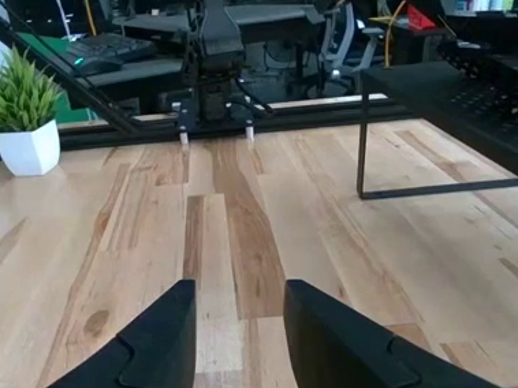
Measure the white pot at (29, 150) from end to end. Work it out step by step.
Actual size ≈ 8.1 cm
Edges: (1, 157), (59, 145)
Apparent size = √((59 - 1)² + (157 - 145)²) = 59 px
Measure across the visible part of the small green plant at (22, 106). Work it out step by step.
Actual size ≈ 9.0 cm
Edges: (0, 68), (36, 129)
Apparent size = √((36 - 0)² + (129 - 68)²) = 71 px
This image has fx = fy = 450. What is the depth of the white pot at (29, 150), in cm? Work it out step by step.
Distance = focal length × actual size / apparent size = 450 × 8.1 / 59 = 61.8 cm
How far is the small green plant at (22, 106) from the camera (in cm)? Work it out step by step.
Distance = focal length × actual size / apparent size = 450 × 9.0 / 71 = 57.0 cm
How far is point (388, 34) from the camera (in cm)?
235.3
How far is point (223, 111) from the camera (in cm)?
71.7
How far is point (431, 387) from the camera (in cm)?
5.9
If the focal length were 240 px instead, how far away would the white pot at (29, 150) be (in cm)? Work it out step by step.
Distance = focal length × actual size / apparent size = 240 × 8.1 / 59 = 32.9 cm
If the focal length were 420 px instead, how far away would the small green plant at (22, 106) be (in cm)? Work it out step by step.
Distance = focal length × actual size / apparent size = 420 × 9.0 / 71 = 53.2 cm
